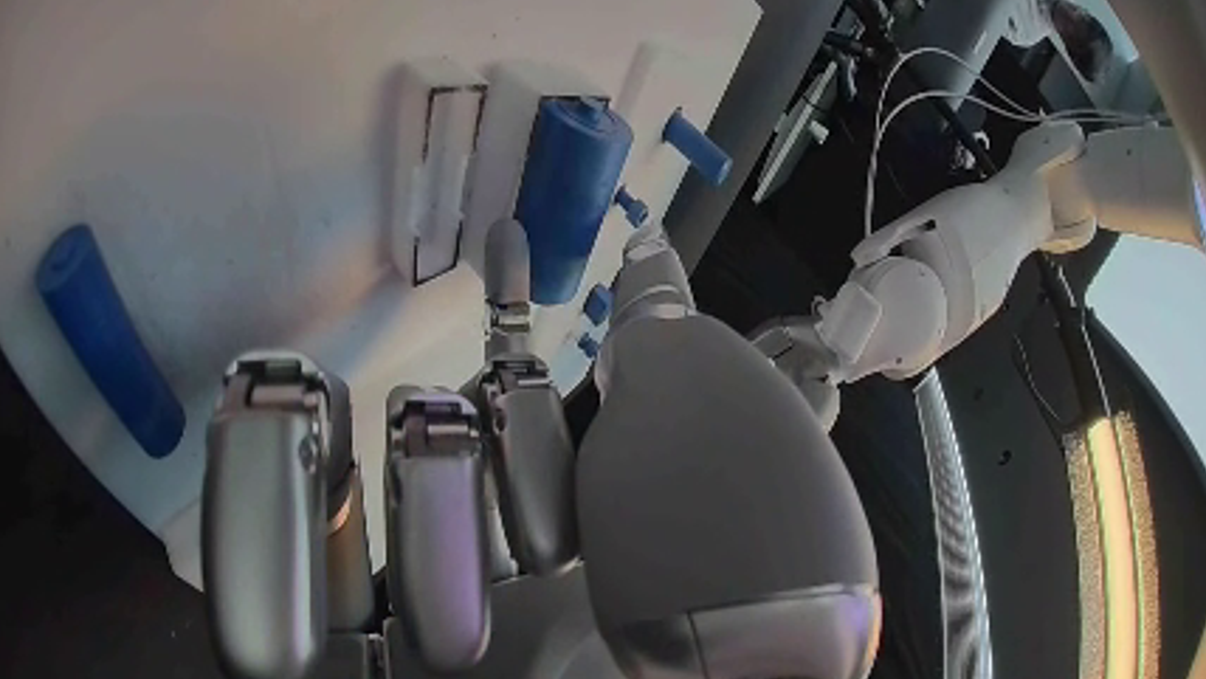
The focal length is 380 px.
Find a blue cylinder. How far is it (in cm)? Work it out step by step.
Pixel: (573, 192)
Edges: (523, 188), (605, 211)
Size in the image = sqrt((605 - 523)^2 + (211 - 188)^2) = 85 px
Real size ≈ 2.7 cm
Depth = focal length * real size / size in the image = 380 * 2.7 / 85 = 12.1 cm
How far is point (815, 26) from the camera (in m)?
0.39
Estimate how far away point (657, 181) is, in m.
0.26
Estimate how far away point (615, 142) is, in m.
0.11
